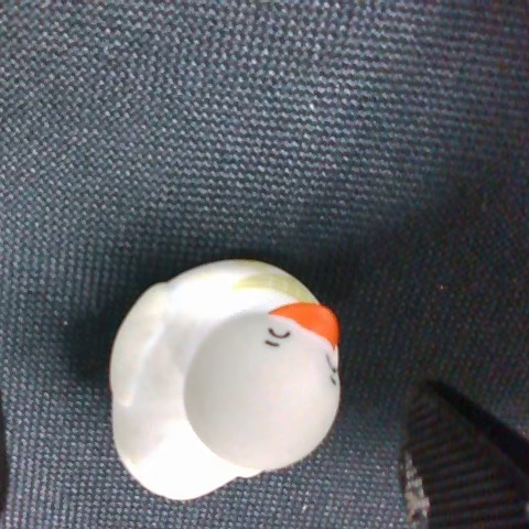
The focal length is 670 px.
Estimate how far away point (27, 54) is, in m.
0.130
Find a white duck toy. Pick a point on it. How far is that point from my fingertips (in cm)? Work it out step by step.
Where the fingertips would meet: pixel (201, 431), depth ≈ 12.4 cm
White duck toy: pixel (226, 382), depth ≈ 11.4 cm
Ahead = object depth - fingertip depth = 11.4 - 12.4 = -1.0 cm
Right of the fingertips ≈ 0.4 cm
Down from the fingertips ≈ -1.1 cm
Total distance = √(ahead² + right² + down²) = √((-1.0)² + 0.4² + (-1.1)²) = 1.5 cm
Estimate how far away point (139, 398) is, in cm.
12.8
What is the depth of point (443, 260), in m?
0.144
